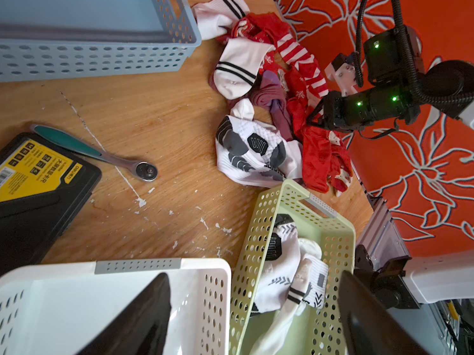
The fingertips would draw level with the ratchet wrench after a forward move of 19.5 centimetres.
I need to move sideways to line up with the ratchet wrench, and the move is 20.5 centimetres left.
